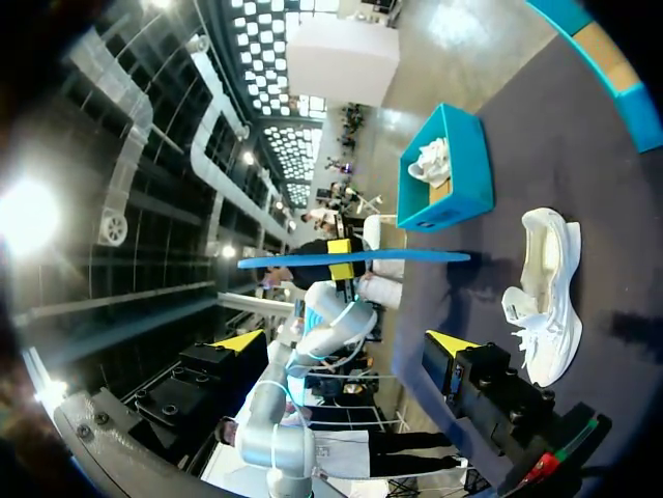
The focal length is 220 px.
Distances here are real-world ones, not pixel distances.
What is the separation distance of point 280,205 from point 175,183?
163.32 inches

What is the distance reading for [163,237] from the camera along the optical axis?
3871 millimetres

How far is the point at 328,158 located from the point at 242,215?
12.199 ft

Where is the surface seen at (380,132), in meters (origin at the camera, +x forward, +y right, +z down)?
(5.150, 0.928, -3.288)

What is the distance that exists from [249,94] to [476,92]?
6976mm

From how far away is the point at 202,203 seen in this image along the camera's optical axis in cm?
513.0

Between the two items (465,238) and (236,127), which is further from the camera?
(236,127)

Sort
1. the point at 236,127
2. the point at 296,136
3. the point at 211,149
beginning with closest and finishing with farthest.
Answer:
the point at 211,149 → the point at 236,127 → the point at 296,136

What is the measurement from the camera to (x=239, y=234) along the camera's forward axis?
7.226 meters

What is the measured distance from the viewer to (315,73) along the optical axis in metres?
4.203

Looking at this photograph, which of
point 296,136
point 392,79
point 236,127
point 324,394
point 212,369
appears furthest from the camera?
point 296,136

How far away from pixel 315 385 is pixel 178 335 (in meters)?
4.026

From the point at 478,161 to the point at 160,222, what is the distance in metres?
5.712

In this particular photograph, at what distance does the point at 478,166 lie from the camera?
44.7cm

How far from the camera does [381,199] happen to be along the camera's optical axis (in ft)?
15.115

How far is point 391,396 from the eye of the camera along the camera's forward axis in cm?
253.1

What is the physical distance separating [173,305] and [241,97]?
6578 millimetres

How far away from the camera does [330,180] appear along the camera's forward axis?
292.54 inches

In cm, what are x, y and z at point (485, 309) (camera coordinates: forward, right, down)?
(44.3, 34.0, 13.3)

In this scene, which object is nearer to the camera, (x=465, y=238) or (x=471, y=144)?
(x=471, y=144)

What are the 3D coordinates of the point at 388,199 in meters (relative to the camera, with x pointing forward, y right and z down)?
(4.114, 0.837, -1.079)

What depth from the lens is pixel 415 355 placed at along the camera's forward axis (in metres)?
0.757

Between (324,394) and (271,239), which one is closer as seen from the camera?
(324,394)
